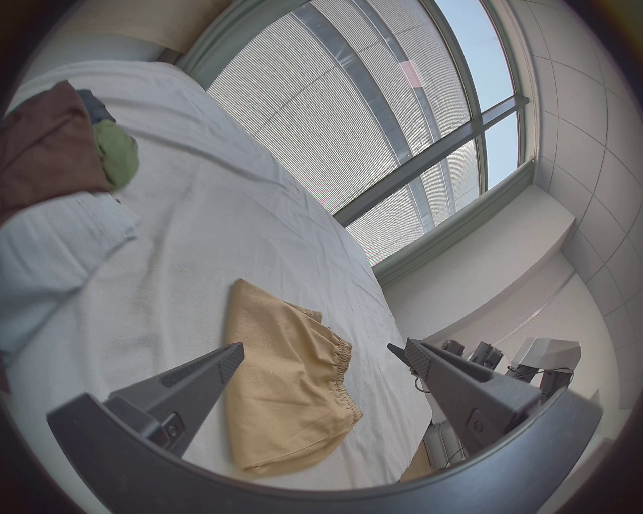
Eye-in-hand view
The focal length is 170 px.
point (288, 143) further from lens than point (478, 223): no
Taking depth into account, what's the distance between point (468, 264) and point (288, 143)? about 2.11 m
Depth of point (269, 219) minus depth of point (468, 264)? about -1.11 m
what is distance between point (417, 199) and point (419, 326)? about 1.29 m
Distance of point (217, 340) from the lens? about 0.19 m
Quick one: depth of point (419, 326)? about 1.62 m
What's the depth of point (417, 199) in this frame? about 1.45 m
